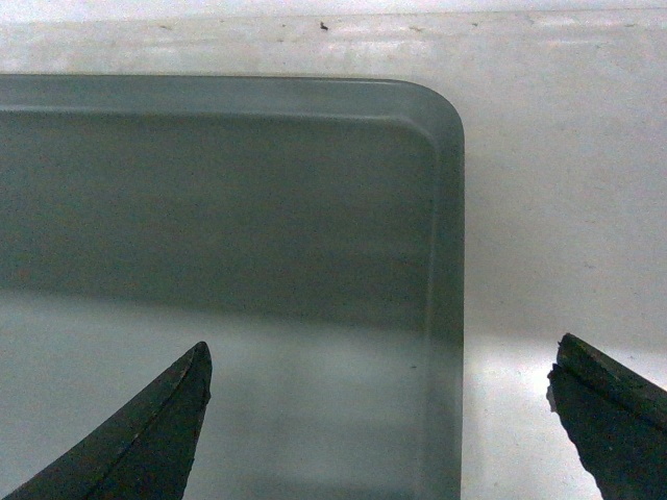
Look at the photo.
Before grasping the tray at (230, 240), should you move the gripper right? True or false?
False

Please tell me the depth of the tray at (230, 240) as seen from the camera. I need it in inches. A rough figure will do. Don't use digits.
Seven inches

